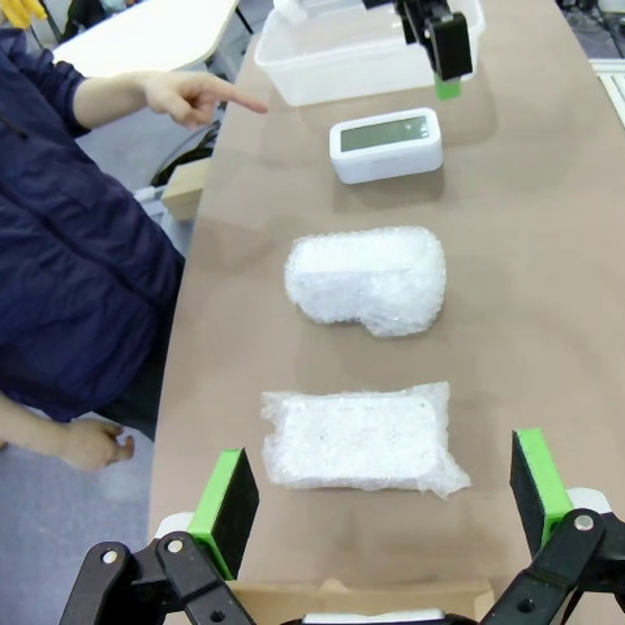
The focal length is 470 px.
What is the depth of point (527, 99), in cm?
59.7
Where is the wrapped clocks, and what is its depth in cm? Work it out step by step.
Pixel: (362, 439)
Edges: (263, 449), (446, 439)
Span in pixels = √((446 - 263)² + (449 - 439)²) = 183 px
True span ≈ 16.2 cm
Depth = focal length · true span / span in pixels = 470 · 16.2 / 183 = 41.6 cm
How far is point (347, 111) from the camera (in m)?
0.650
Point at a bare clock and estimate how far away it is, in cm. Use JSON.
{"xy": [387, 141], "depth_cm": 54.5}
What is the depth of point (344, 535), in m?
0.412
